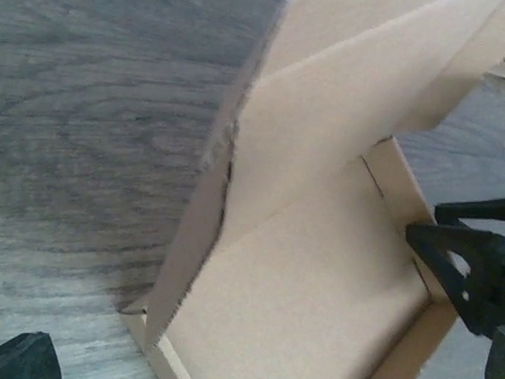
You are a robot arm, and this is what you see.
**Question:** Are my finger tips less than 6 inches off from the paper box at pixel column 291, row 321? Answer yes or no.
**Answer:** no

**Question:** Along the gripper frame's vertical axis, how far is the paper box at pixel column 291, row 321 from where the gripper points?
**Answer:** down by 4.6 inches

